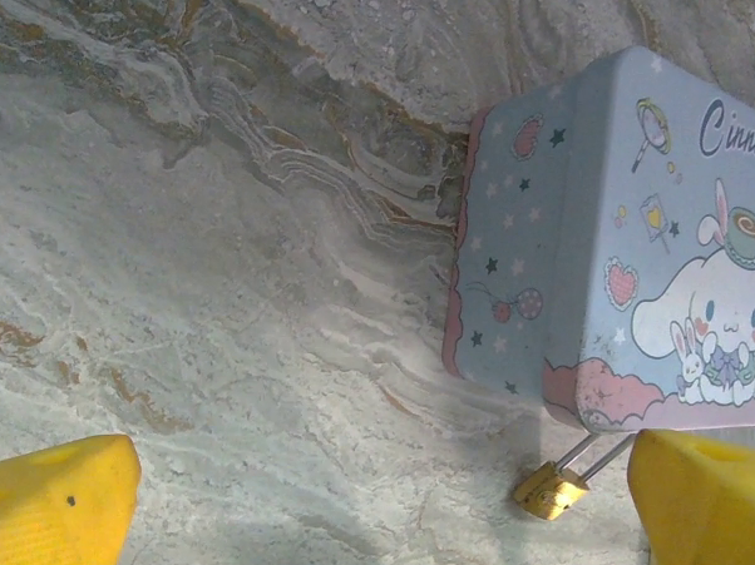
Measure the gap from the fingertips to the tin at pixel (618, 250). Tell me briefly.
Something like 11.2 centimetres.
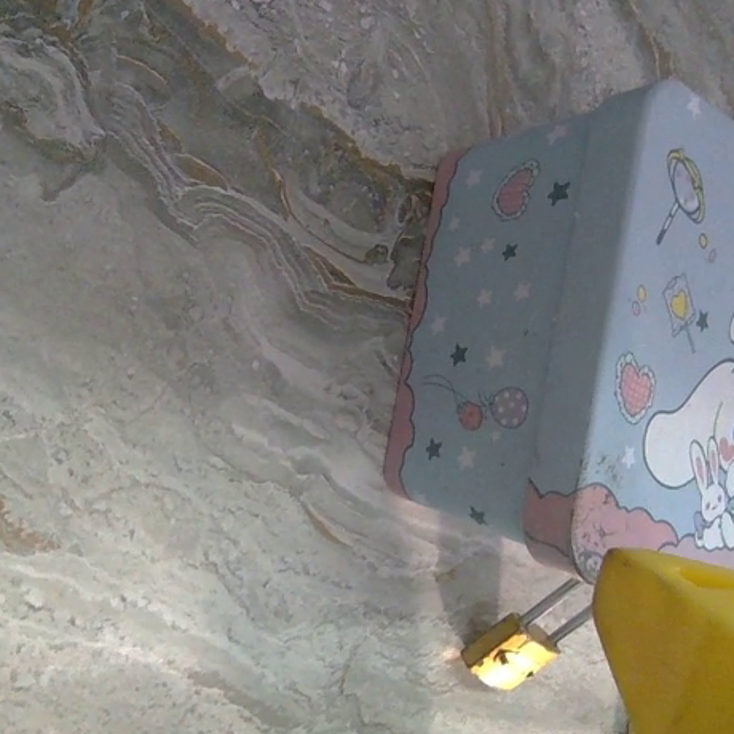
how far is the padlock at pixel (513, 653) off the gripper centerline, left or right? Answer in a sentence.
My estimate is 8.3 centimetres to the right.
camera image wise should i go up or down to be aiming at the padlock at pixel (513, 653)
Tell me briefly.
Down, in the image.
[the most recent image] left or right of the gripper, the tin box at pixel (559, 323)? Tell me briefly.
Easy: right.
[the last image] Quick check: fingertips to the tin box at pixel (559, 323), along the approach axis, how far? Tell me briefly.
Around 8.1 centimetres to go.
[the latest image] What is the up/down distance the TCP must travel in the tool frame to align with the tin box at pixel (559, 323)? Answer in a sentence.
Go 0.9 centimetres up.
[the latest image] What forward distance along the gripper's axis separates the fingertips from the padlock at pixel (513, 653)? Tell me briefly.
Roughly 8.9 centimetres ahead of the tips.
